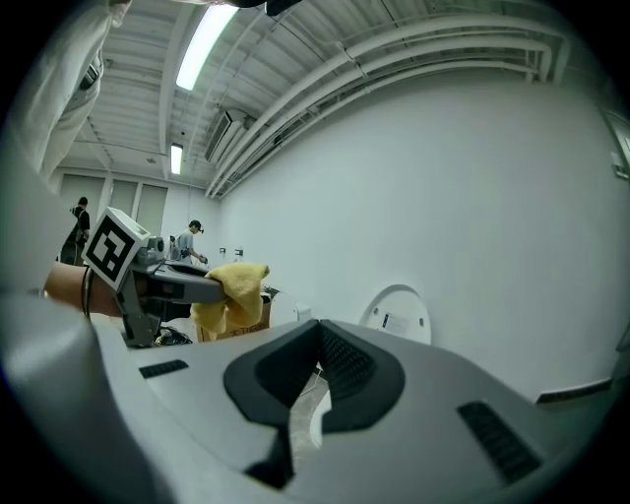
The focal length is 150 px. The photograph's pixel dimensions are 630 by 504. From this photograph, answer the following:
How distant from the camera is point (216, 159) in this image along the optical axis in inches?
81.27

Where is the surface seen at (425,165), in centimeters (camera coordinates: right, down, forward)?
(64.7, -50.2, 72.0)

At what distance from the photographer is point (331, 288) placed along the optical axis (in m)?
1.12

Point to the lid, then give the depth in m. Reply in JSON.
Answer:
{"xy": [399, 314], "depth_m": 0.721}

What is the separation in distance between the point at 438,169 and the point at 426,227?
0.36m

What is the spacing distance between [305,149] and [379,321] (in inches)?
67.69

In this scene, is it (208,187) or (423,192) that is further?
(208,187)

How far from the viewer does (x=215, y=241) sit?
3311mm

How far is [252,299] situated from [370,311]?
0.82m

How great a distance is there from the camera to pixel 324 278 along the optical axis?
1167 millimetres

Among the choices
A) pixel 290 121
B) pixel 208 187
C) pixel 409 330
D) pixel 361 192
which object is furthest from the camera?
pixel 208 187

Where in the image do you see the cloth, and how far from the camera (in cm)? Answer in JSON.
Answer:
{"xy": [231, 294], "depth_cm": 17.2}

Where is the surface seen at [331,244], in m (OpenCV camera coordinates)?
(0.096, -0.031, 1.146)

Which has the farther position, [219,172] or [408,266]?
[219,172]

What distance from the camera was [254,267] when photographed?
190 millimetres

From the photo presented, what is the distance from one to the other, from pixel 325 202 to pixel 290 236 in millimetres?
500

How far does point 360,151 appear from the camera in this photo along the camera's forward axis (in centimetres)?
101.9

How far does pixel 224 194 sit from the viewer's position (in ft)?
10.61

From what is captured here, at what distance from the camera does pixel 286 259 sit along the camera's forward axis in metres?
1.49
